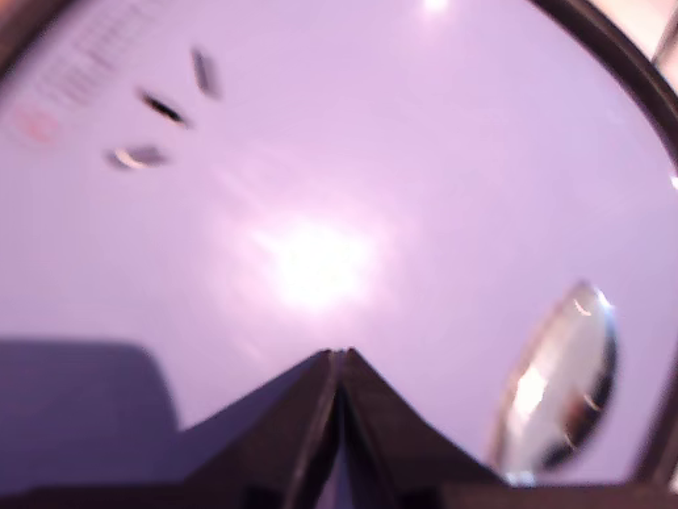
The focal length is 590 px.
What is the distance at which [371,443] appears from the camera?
0.302 feet

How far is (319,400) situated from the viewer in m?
0.106

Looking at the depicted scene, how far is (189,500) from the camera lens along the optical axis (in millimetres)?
57

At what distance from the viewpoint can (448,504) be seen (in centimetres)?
5.6

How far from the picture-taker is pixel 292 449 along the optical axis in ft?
0.293

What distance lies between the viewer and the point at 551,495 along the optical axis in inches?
2.26

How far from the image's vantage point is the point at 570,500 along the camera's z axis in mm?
57

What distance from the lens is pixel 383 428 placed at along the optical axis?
9.6cm

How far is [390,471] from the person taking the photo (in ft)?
0.272
